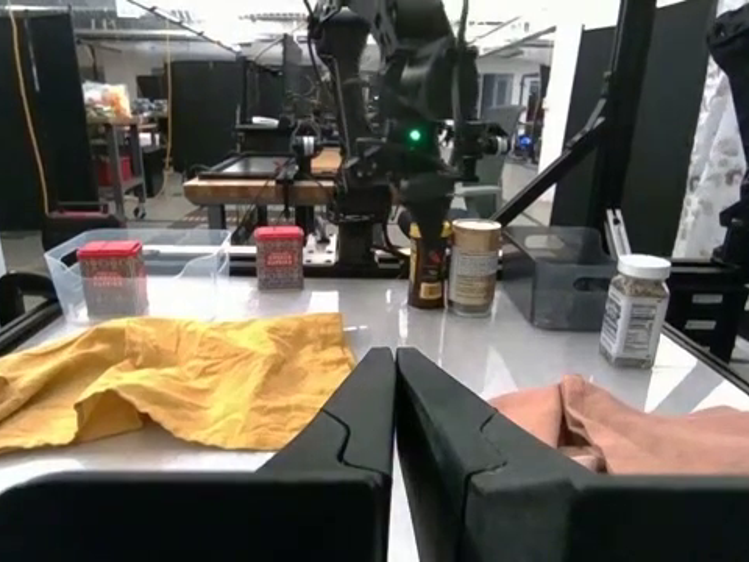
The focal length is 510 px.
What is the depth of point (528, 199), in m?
0.728
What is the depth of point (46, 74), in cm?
334.0
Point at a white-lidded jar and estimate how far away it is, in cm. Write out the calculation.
Position in the image: (637, 289)
Edge pixels: (624, 365), (646, 255)
Apparent size = sqrt((646 - 624)^2 + (365 - 255)^2) = 112 px
Physical size ≈ 11.1 cm
Distance = focal length * physical size / apparent size = 510 * 11.1 / 112 = 50.5 cm
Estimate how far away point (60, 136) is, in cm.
345.4
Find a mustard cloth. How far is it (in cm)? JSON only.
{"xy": [231, 383], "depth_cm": 45.3}
